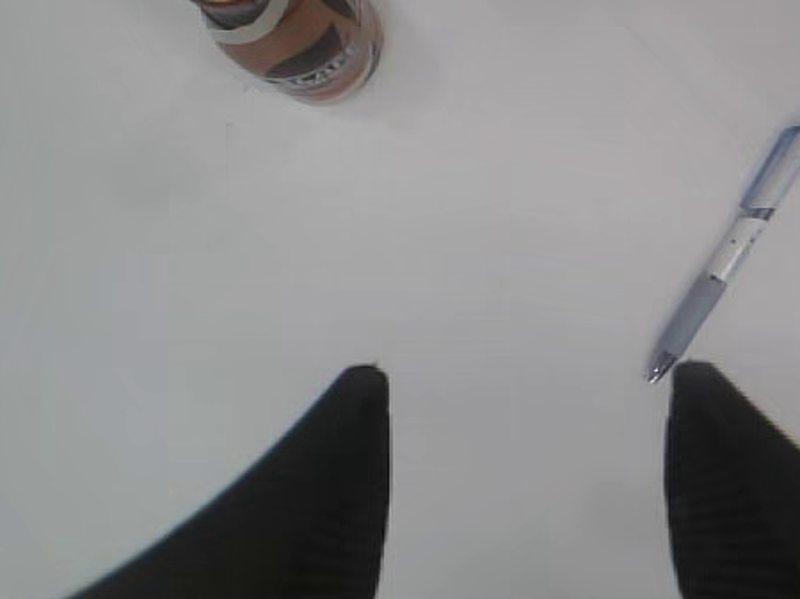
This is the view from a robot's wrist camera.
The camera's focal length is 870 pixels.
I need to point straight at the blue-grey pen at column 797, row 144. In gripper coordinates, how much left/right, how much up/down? 4.9 inches right, then 1.9 inches down.
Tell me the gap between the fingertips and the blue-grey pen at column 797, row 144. 12.1 inches.
